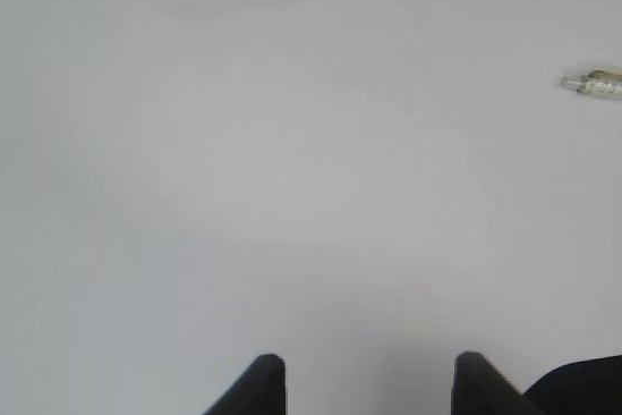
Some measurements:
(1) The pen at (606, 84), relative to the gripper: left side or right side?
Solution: right
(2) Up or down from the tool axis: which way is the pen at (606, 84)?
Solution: up
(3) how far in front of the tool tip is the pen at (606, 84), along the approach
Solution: 25.3 centimetres
